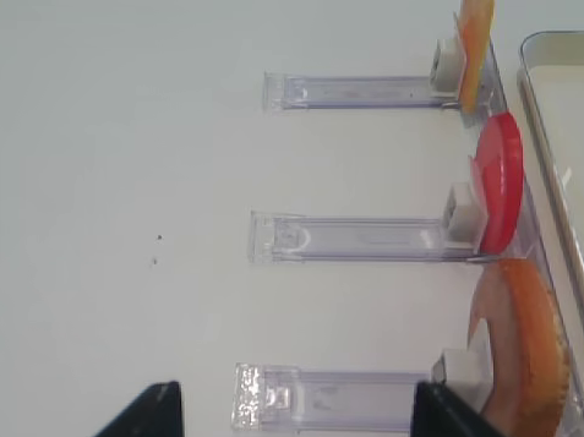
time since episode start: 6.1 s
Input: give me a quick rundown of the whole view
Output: A white surface has three clear plastic rails laid out in parallel, each with an upright colored piece and a white block at its right end. Part of a pale tray with a raised rim shows at the right edge. Two dark gripper fingertips poke in at the bottom.
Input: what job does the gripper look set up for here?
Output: It looks set up to pick pretend food pieces off the clear holders, maybe to assemble a burger or sandwich.
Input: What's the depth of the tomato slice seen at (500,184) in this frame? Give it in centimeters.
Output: about 33.5 cm
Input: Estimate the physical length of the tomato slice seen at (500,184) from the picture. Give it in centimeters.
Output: about 8.0 cm
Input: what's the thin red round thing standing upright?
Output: It looks like a toy tomato slice with a white block attached to its side.
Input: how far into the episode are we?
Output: 6.1 s
